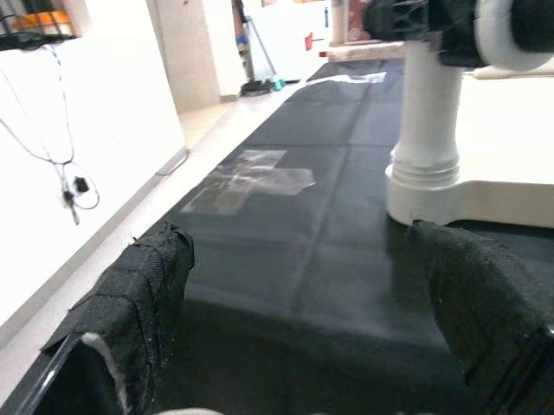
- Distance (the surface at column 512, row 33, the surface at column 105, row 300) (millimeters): 228
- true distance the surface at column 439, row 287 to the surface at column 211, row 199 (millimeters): 320
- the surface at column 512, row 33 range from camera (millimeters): 186
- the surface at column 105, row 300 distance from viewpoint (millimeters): 65
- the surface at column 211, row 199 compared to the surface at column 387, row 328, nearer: surface at column 387, row 328
